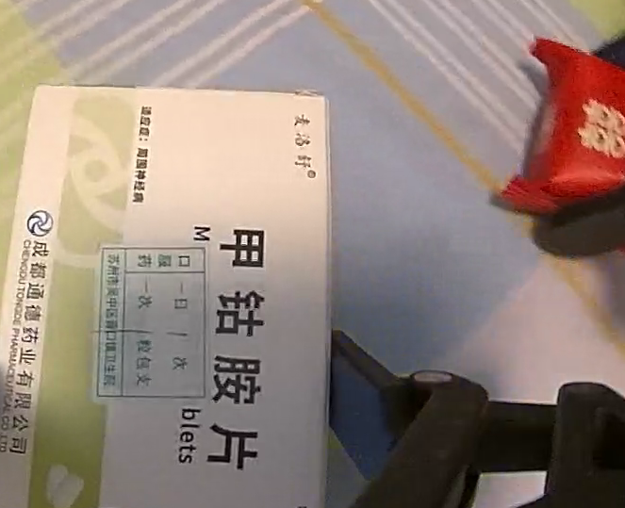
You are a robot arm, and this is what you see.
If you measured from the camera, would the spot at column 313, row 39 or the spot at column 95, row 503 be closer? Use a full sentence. Between the spot at column 95, row 503 and the spot at column 313, row 39, the nearer to the camera turns out to be the spot at column 95, row 503.
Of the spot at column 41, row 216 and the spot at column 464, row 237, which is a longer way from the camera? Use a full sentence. Checking the spot at column 41, row 216 against the spot at column 464, row 237, the farther from the camera turns out to be the spot at column 464, row 237.
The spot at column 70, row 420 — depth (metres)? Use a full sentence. Relative to the camera, the spot at column 70, row 420 sits at a depth of 0.132m.
